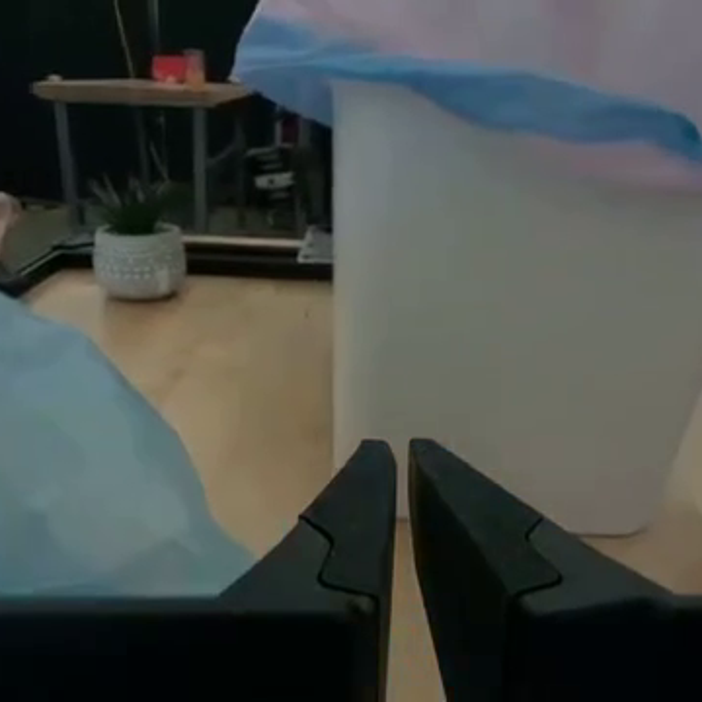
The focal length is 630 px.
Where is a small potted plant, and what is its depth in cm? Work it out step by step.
Location: (139, 246)
Edge pixels: (93, 240), (179, 238)
Apparent size = √((179 - 93)² + (240 - 238)²) = 86 px
Real size ≈ 8.6 cm
Depth = focal length · real size / apparent size = 630 · 8.6 / 86 = 63.0 cm
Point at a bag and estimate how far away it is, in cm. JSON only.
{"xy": [677, 94], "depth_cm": 23.8}
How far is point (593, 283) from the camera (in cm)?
27.6
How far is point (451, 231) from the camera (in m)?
0.270
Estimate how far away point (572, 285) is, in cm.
27.7
